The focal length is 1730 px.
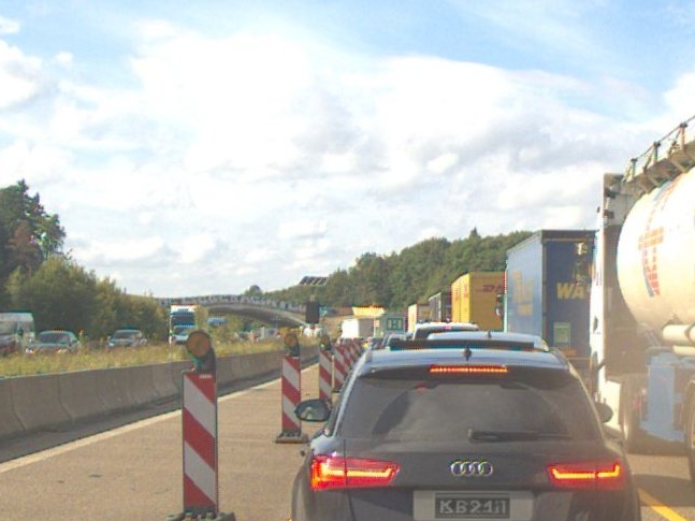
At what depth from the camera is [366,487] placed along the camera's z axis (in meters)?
8.46

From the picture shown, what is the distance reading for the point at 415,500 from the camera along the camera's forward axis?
8.38 metres

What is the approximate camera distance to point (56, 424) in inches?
1093

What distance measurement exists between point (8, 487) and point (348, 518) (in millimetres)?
9784

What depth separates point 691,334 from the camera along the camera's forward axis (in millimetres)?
18515

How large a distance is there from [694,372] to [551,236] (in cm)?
2345

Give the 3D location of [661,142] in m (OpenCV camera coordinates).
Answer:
(3.84, -1.38, 21.06)

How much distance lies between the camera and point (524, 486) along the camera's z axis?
8.40 meters

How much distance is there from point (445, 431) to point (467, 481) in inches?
11.1

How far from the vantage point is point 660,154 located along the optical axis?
2099cm

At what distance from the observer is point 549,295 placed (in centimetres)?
4207

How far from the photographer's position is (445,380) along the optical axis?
27.9 ft

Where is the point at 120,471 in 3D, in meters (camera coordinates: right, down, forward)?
(-2.52, 2.26, 19.59)

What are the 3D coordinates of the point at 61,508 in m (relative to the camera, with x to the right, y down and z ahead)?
(-2.50, 2.08, 15.38)

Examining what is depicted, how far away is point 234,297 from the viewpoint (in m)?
13.8
